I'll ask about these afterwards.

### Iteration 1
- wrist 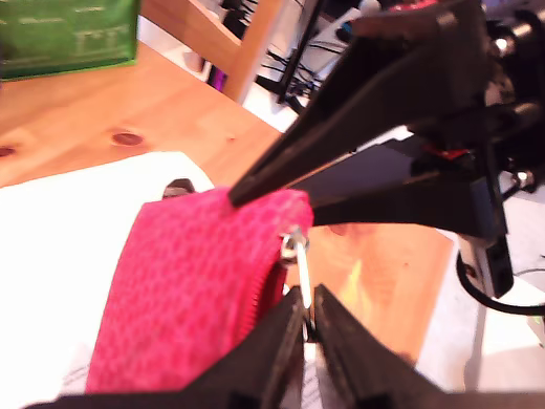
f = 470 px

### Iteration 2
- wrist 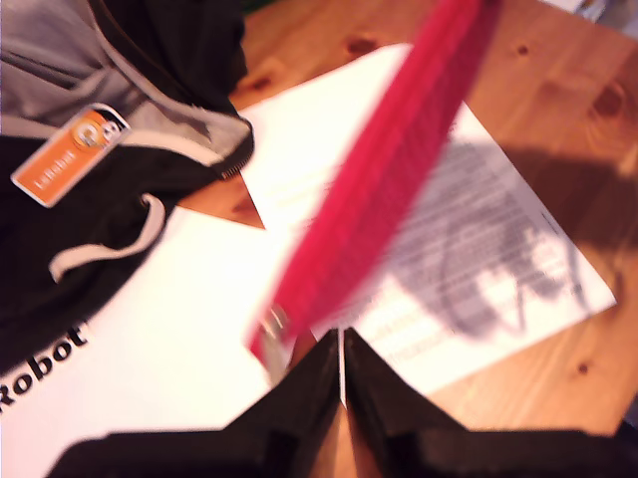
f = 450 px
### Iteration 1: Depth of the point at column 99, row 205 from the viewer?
about 16.2 inches

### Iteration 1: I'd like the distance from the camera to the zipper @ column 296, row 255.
about 5.8 inches

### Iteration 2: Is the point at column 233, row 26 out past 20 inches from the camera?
no

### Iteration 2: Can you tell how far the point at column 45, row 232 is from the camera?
about 15.0 inches

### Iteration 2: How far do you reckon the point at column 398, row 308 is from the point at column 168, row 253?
about 7.6 inches

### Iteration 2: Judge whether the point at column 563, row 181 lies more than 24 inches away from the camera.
no

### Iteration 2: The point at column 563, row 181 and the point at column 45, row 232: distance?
about 17.0 inches

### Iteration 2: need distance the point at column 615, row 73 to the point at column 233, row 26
about 13.6 inches

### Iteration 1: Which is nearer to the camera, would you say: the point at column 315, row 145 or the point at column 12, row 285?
the point at column 315, row 145

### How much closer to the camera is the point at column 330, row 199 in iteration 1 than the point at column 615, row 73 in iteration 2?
9.8 inches

